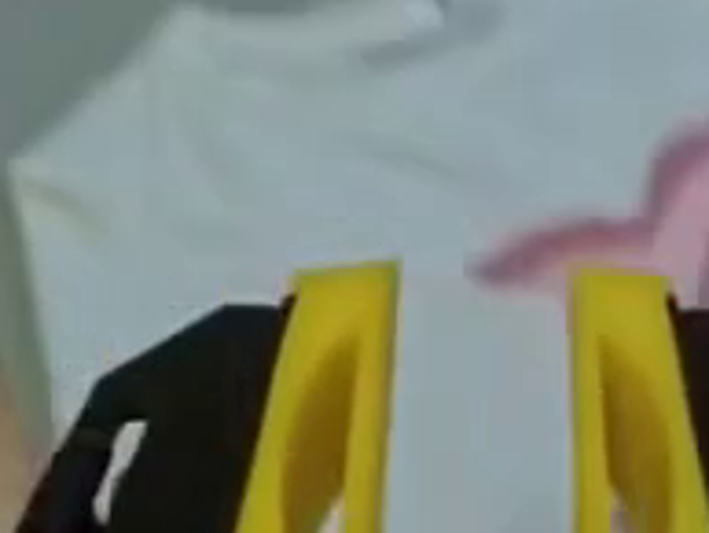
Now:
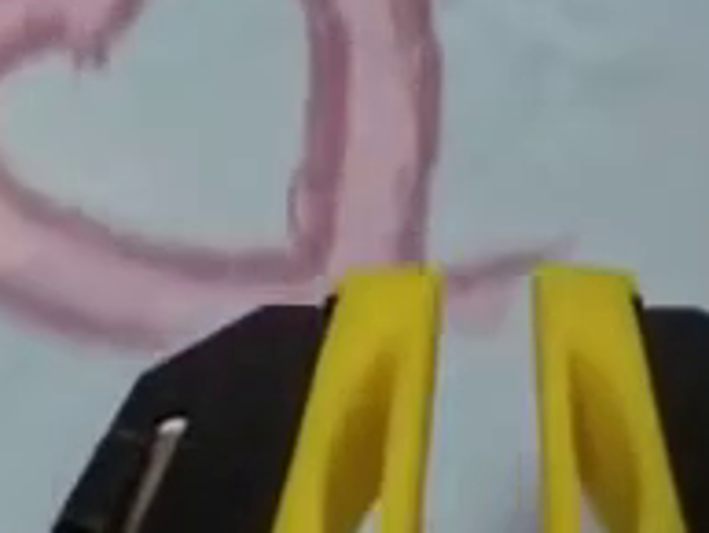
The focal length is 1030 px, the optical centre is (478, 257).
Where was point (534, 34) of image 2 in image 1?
out of view
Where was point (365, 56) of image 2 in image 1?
out of view
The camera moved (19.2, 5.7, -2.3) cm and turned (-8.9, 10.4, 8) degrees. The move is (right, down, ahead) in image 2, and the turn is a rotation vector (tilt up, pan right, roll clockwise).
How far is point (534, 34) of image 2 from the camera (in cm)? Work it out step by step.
Same point in image 1: out of view, so can't triangulate
Depth: about 49.6 cm
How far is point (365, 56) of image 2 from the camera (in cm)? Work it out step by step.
Same point in image 1: out of view, so can't triangulate
Depth: about 47.8 cm
